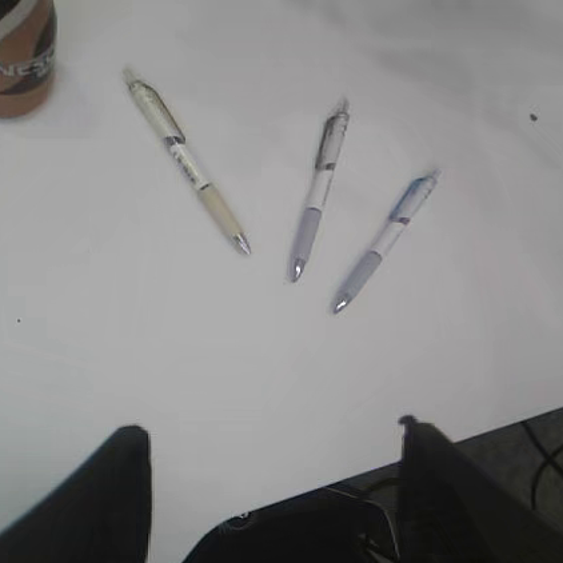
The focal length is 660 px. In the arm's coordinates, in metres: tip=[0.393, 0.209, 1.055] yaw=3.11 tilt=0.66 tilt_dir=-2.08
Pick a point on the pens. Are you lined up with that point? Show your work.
Pens: at (318, 194)
Going straight down, the gripper lands at: (102, 447)
Gap right in the image ~ 0.139 m
Gap up in the image ~ 0.177 m
Image right, in the arm's axes = (cos(yaw), sin(yaw)) = (cos(3.11), sin(3.11)) = (-1.000, 0.032)
Image up, in the arm's axes = (-sin(yaw), cos(yaw)) = (-0.032, -1.000)
Move = gap right * image right + gap up * image up = 0.139 * (-1.000, 0.032) + 0.177 * (-0.032, -1.000) = (-0.145, -0.173) m
Target = tip + move = (0.393, 0.209) + (-0.145, -0.173) = (0.248, 0.036) m
Length of the move = sqrt((-0.145)**2 + (-0.173)**2) = 0.226 m
Lined up (within 0.02 m)? 0.226 >= 0.02, so no
